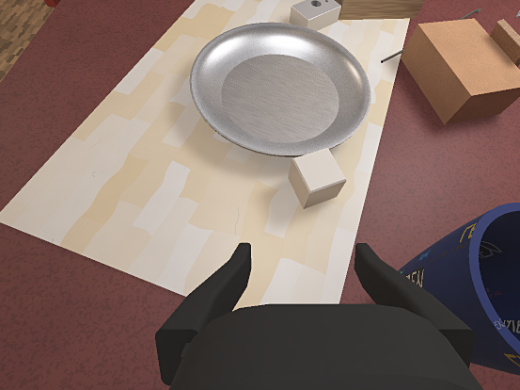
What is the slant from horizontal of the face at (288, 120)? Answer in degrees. 0
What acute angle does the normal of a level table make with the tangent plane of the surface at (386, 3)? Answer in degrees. 0
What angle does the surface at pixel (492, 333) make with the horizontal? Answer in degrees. 90
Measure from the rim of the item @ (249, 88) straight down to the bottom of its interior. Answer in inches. 0.9
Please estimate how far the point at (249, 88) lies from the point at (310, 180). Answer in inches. 6.3
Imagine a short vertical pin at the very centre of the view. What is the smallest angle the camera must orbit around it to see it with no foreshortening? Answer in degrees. 64
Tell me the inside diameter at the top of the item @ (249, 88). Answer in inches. 7.9
